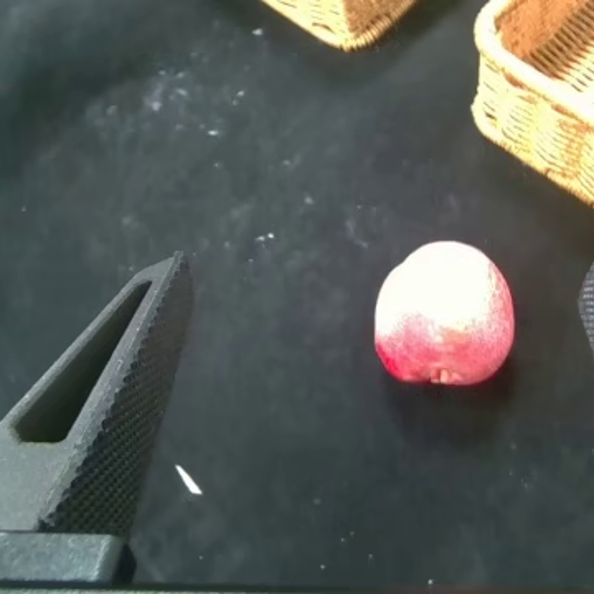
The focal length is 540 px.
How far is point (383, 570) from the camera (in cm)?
26.7
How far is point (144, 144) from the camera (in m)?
0.388
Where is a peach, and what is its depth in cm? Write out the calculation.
Location: (444, 314)
Opposite edges: (445, 241), (445, 383)
Apparent span = 383 − 241 = 142 px
True span ≈ 6.8 cm
Distance from the camera = focal length × true span ÷ apparent span = 540 × 6.8 ÷ 142 = 25.9 cm
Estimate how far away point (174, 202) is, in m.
0.365
